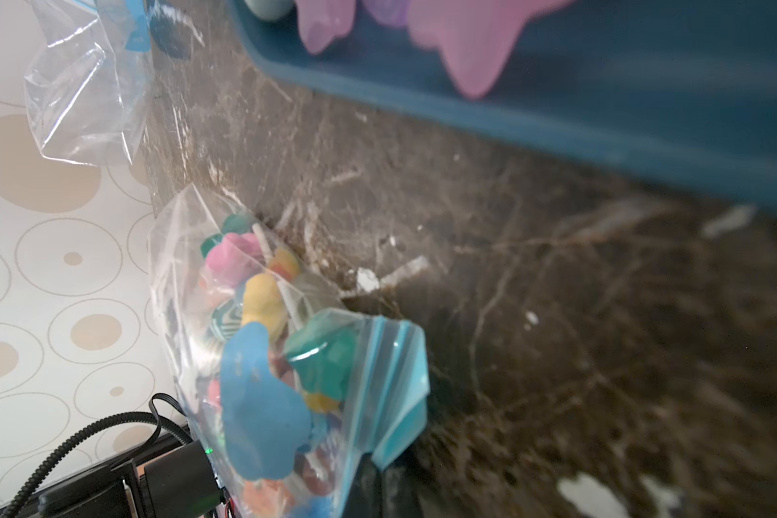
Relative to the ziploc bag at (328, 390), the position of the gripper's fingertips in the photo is lower.
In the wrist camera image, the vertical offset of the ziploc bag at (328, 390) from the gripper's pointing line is 2.6 centimeters up.
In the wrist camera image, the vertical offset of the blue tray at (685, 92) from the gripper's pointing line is 9.0 centimeters up.
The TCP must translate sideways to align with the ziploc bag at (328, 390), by 1.5 centimeters to the left.
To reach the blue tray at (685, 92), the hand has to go right.
